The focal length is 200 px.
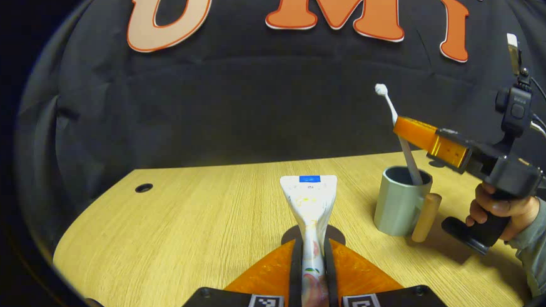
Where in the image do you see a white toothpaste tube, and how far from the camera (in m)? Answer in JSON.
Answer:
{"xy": [310, 200], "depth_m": 0.146}

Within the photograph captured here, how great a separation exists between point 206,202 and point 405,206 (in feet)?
1.317

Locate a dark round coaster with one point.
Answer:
(339,233)

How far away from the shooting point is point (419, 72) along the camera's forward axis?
18.90 inches

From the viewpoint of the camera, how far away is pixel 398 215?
0.257 meters

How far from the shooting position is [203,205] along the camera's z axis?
422 mm

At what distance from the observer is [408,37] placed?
16.84 inches

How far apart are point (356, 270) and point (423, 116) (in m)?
0.726

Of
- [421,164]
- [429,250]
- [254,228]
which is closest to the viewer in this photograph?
[429,250]

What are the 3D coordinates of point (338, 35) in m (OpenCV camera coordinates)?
(0.161, -0.374, 0.445)

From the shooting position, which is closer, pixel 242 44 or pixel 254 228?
pixel 254 228

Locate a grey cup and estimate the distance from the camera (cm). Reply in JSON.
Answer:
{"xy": [398, 203], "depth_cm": 25.3}

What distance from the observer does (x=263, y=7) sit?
1.293ft

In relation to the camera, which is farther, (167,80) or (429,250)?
(167,80)

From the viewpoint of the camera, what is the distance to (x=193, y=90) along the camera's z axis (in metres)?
0.505

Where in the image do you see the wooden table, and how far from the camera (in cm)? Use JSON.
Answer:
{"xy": [192, 237], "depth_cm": 32.1}

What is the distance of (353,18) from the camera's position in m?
0.413

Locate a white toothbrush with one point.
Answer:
(393, 112)

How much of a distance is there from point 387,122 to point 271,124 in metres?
0.389

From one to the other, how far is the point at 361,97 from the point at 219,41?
1.482 ft

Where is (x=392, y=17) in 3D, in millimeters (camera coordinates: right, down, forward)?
(336, -492, 397)

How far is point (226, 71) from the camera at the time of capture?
487 millimetres
